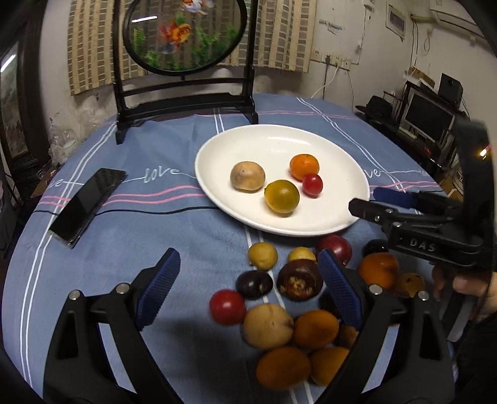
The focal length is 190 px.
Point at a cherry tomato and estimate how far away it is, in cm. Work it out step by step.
Location: (313, 183)
Edge pixels: (312, 173), (312, 196)
Size in pixels = 196 - 173 = 23 px
Actual size ≈ 3.0 cm
Distance from the camera = focal length * actual size / size in pixels = 190 * 3.0 / 23 = 24.8 cm
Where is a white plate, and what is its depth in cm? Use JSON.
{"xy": [271, 146], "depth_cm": 33.8}
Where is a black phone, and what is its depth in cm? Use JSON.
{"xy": [87, 195], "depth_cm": 21.7}
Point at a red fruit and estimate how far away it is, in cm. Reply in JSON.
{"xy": [226, 305], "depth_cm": 12.5}
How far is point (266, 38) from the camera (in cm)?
77.2
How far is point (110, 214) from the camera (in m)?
0.20
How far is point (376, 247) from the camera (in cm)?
17.7
